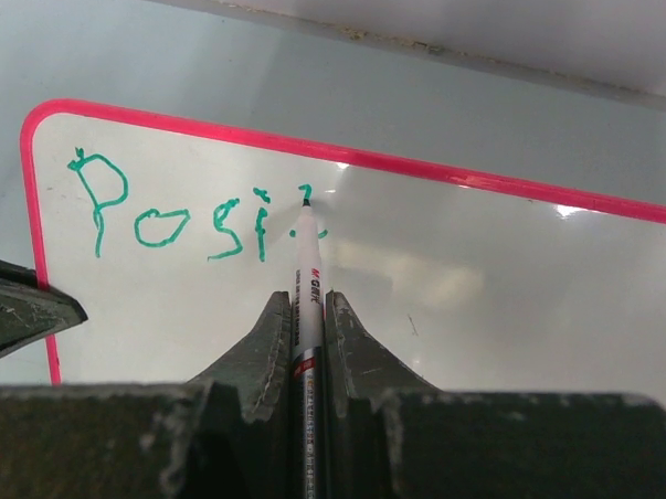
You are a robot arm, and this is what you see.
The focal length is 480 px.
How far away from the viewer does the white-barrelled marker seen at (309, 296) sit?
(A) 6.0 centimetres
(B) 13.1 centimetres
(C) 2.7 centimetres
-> B
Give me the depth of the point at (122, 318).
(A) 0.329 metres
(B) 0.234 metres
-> B
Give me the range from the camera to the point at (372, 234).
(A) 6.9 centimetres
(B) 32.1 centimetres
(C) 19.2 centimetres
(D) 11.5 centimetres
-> C
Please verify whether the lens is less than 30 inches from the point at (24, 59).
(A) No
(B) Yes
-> B
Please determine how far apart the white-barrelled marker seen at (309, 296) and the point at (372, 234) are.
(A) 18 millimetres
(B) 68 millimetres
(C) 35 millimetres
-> B
